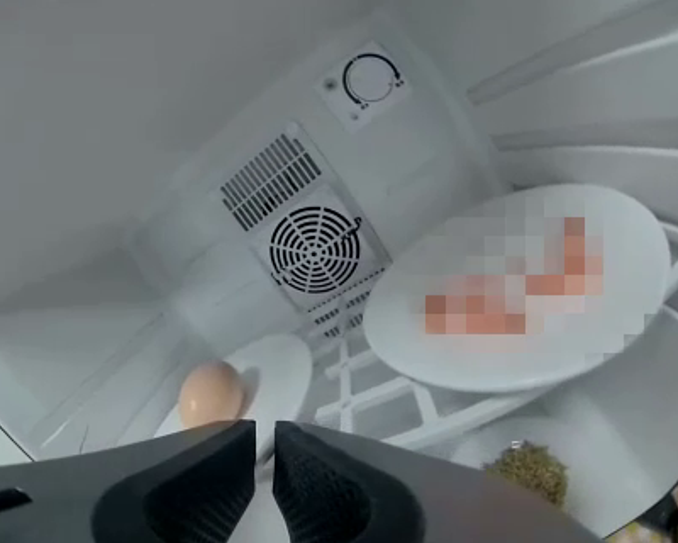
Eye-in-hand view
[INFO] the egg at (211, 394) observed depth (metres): 0.129
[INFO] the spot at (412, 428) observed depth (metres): 0.090
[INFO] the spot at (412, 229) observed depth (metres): 0.229
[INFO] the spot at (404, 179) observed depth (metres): 0.215
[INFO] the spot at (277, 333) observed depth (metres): 0.264
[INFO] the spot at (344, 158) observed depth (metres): 0.210
